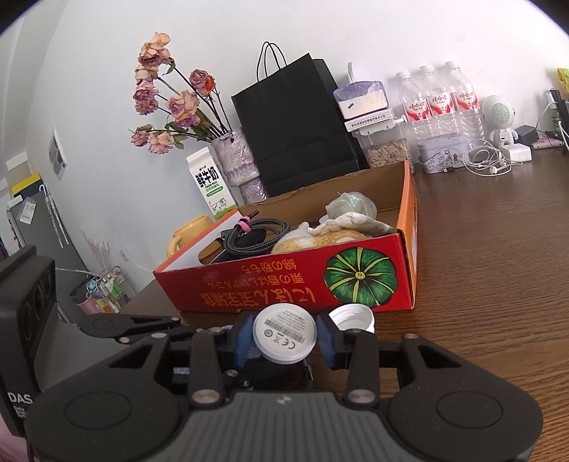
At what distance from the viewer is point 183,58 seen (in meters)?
0.66

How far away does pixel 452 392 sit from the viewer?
50mm

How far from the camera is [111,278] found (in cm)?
157.1

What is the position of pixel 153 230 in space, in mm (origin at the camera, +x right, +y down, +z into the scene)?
(-677, -136, 1241)

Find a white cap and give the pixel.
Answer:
(352, 318)

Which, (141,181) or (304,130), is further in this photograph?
(141,181)

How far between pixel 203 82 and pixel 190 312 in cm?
52.0

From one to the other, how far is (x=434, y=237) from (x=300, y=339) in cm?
22.9

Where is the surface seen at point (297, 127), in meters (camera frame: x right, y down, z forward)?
(0.028, -0.301, 0.564)

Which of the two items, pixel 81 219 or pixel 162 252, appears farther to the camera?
pixel 81 219

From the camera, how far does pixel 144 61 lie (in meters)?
0.40

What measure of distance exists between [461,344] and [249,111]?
0.66 m

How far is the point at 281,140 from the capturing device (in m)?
0.60

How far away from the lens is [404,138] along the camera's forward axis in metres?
0.47

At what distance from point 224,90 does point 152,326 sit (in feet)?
2.49

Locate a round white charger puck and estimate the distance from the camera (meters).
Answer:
(285,334), 0.127 meters

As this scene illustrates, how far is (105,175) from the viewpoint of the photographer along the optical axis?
1.21 metres

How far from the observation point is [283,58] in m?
0.56

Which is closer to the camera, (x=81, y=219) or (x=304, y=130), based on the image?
(x=304, y=130)
